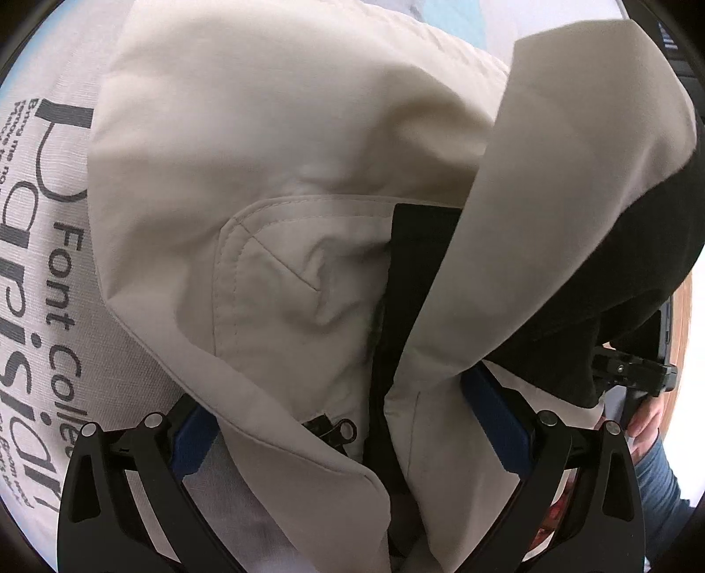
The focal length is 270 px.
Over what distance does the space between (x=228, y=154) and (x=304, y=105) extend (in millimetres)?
43

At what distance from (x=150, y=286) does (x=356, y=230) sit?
9.0 cm

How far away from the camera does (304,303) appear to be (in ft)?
0.358

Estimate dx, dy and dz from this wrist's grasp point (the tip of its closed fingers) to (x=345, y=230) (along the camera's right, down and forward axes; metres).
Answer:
(-0.001, -0.061, -0.016)

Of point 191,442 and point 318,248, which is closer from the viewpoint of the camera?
point 191,442

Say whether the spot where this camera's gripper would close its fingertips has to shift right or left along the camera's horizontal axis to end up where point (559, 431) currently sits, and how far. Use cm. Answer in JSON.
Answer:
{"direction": "right", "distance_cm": 6.4}

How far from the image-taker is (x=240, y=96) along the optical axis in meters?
0.094

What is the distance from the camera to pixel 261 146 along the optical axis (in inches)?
3.92

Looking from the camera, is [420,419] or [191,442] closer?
[191,442]

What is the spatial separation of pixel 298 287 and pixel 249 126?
0.075 meters

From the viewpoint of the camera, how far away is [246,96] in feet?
0.311

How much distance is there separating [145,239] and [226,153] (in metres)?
0.048

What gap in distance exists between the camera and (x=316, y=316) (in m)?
0.111

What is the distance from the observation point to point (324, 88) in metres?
0.107

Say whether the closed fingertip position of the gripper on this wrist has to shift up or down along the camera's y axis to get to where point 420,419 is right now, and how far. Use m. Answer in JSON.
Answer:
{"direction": "down", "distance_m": 0.022}

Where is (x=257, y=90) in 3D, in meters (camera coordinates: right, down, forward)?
(-0.043, -0.094, 0.096)

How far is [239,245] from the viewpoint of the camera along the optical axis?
10.1 cm

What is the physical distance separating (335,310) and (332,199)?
48 millimetres

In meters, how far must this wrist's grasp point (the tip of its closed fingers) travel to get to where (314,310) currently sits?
0.036

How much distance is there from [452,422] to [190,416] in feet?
0.342

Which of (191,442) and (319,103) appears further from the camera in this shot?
(319,103)

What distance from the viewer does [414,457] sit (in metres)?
0.105

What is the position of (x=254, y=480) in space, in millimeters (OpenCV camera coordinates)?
(-41, 82, 90)

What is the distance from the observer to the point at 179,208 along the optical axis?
3.52 inches

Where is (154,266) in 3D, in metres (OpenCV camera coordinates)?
(-0.076, -0.010, 0.086)
